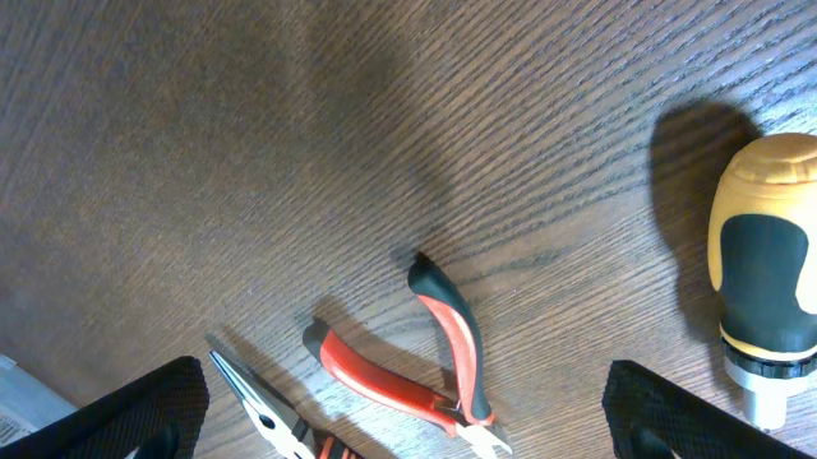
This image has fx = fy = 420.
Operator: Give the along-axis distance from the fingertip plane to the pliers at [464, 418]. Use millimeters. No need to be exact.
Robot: 60
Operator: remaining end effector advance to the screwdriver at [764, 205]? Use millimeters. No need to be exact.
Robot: 26
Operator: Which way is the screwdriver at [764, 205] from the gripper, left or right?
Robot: right
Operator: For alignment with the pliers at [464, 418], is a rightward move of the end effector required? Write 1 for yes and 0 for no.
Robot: 1
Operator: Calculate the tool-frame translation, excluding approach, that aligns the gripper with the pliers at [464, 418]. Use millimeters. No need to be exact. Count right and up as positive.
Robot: [26, -82]
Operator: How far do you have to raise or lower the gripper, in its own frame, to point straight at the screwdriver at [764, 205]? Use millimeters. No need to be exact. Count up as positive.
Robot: 33
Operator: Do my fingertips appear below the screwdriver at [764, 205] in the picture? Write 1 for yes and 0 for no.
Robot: 1
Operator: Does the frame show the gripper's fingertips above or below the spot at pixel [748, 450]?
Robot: above
